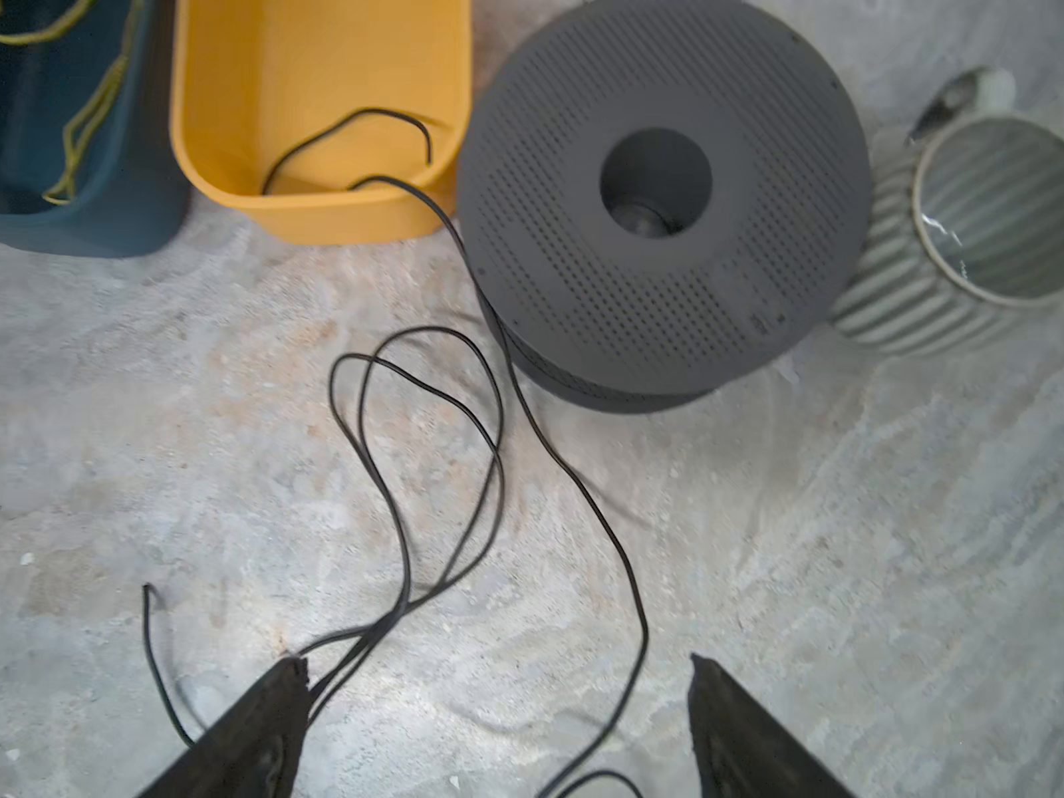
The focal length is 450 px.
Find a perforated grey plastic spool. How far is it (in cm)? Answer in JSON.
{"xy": [665, 181], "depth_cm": 24.9}
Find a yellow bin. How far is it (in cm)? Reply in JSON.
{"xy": [280, 64], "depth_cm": 31.3}
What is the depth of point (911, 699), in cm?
24.9
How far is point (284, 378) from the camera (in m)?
0.29
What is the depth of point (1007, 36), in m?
0.29
